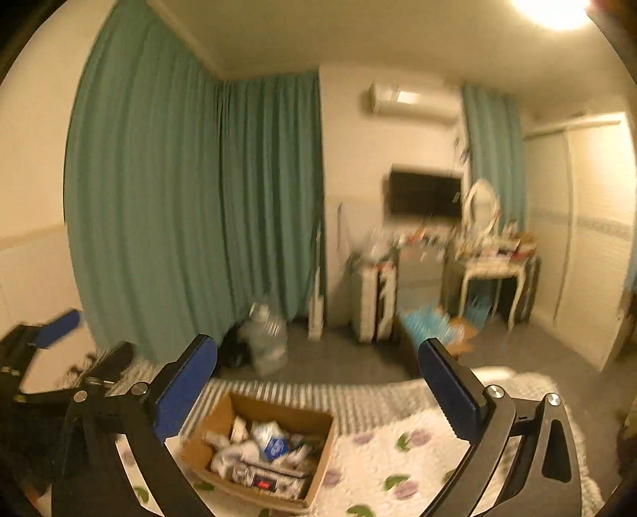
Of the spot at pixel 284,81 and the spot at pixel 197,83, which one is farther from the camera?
The spot at pixel 284,81.
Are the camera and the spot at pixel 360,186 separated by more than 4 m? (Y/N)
N.
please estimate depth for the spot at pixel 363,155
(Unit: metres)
About 1.93 m.
